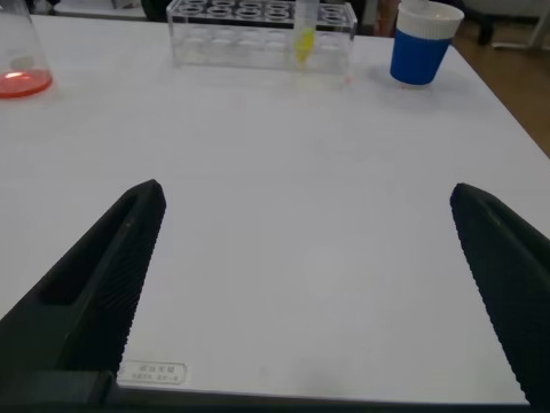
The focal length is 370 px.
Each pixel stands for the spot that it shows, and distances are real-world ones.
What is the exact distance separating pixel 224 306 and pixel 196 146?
0.190 metres

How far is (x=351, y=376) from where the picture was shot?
214 millimetres

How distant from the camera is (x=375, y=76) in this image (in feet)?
1.702

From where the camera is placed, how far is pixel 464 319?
0.245 metres

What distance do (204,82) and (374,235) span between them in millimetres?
311

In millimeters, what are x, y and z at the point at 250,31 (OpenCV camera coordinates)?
(-40, -283, 604)

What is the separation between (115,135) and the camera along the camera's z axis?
0.385 meters

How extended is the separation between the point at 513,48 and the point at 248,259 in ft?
10.411

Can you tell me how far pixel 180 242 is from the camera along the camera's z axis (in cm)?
28.3

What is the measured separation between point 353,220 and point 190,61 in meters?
0.353

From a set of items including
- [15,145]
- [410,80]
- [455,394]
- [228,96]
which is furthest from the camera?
[410,80]

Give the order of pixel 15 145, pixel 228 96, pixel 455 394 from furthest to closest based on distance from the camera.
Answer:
pixel 228 96, pixel 15 145, pixel 455 394

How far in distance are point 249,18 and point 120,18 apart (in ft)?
5.781

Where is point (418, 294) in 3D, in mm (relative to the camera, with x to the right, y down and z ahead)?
(101, 62, 259)

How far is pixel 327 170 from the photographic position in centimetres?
35.9

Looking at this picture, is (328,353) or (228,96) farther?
(228,96)

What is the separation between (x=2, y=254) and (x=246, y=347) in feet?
0.629

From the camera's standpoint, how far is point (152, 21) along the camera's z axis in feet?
4.188

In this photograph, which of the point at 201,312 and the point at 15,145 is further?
the point at 15,145

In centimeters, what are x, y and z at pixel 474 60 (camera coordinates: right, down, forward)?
(133.6, -97.5, 245.4)

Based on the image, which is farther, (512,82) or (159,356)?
(512,82)

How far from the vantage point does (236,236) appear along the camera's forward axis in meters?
0.291

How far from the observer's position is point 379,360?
8.74 inches
